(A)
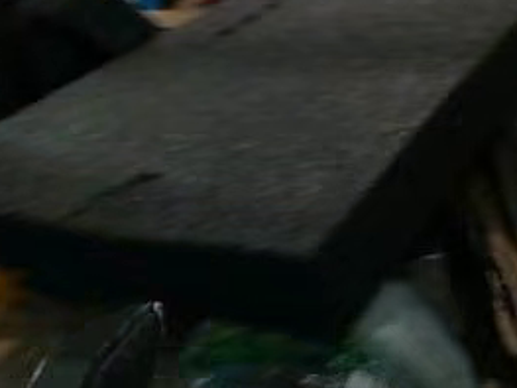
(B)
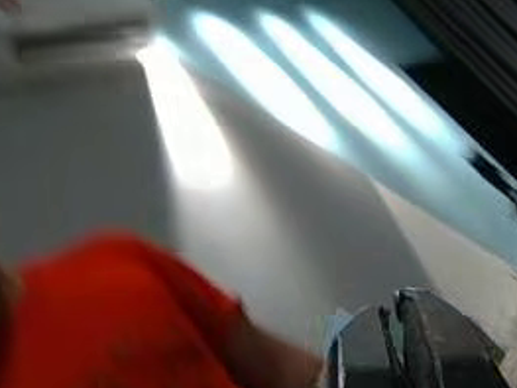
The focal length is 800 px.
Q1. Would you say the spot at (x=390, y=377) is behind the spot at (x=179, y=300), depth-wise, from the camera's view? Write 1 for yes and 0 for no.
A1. 0

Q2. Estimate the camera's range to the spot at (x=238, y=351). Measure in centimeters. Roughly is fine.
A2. 101 centimetres

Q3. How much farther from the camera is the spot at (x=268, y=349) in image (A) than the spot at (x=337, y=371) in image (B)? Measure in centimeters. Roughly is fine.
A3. 7 centimetres

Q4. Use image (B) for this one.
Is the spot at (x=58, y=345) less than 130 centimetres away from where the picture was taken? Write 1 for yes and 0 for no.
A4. 1

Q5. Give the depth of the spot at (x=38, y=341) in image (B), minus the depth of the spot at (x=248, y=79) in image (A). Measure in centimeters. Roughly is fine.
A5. 68 centimetres

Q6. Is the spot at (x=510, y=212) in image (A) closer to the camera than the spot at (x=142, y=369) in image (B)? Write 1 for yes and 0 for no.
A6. 1

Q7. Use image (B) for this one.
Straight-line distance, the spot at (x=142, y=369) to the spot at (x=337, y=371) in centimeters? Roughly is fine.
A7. 88 centimetres

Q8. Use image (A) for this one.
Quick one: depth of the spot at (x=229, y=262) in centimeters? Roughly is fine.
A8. 15 centimetres

